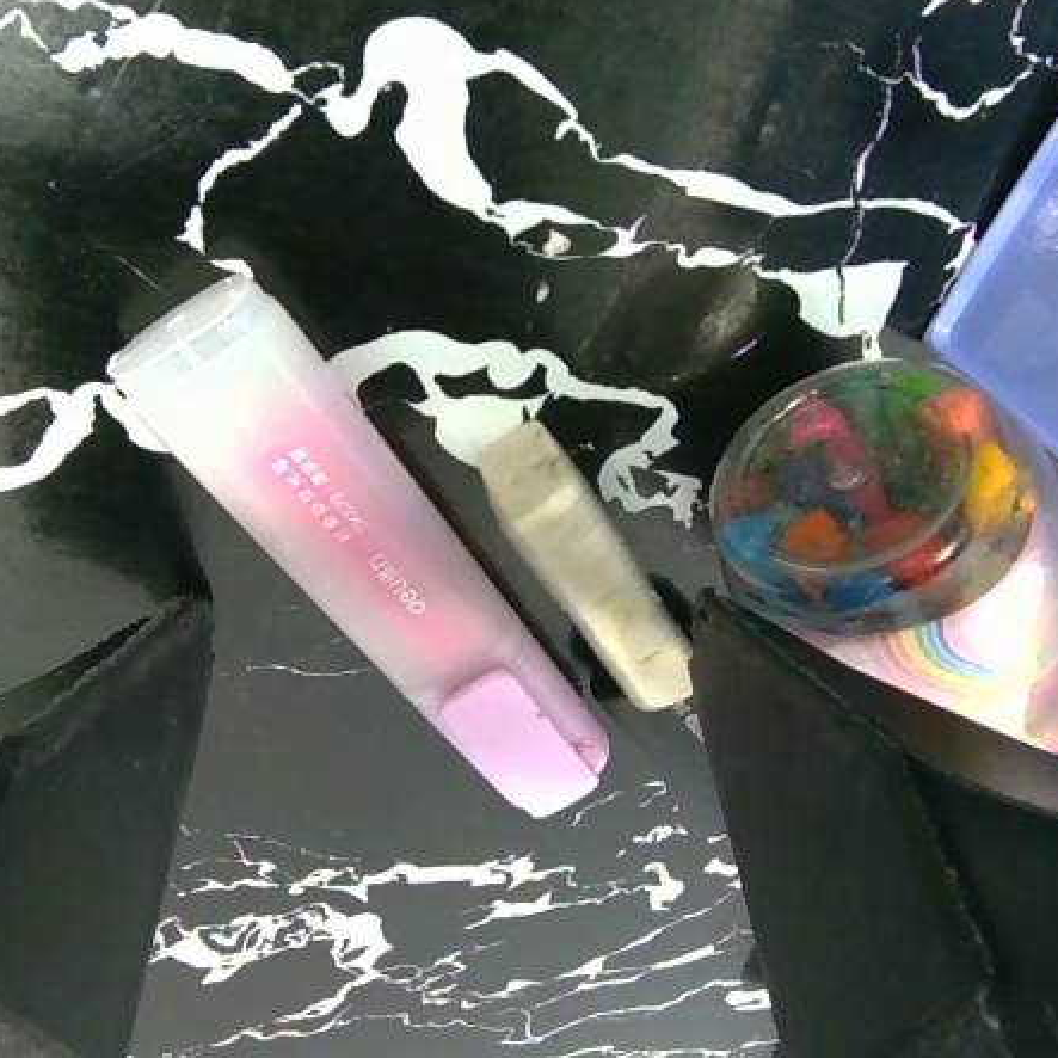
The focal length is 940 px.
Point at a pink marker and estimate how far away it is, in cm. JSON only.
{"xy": [223, 376], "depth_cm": 11.5}
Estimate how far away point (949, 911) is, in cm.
7.0
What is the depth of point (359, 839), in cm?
19.6
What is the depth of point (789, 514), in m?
0.133
